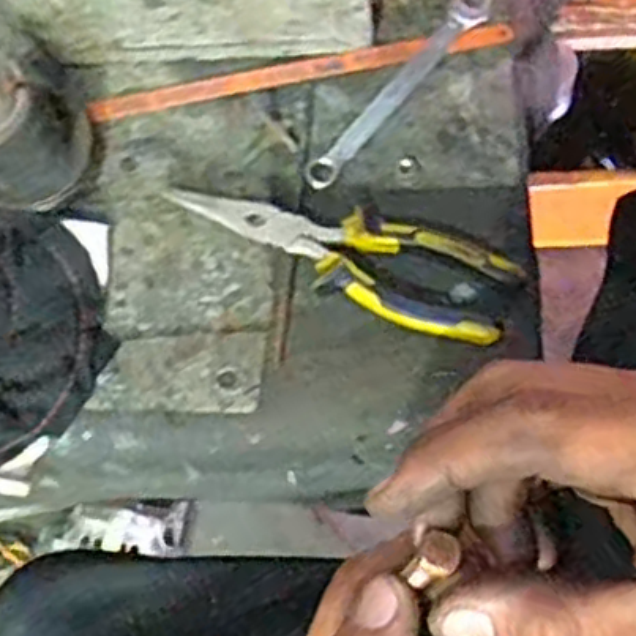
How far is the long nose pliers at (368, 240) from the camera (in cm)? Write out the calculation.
Edges: (167, 189), (520, 283)
Real size across the view ≈ 19.9 cm
Size in the image = √((520 − 167)² + (283 − 189)²) = 365 px
Focal length ≈ 970 px
Depth = focal length × real size ÷ size in the image = 970 × 19.9 ÷ 365 = 52.9 cm
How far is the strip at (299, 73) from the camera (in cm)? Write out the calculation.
Edges: (90, 114), (512, 30)
Real size across the view ≈ 25.3 cm
Size in the image = √((512 − 90)² + (114 − 30)²) = 430 px
Depth = focal length × real size ÷ size in the image = 970 × 25.3 ÷ 430 = 57.1 cm
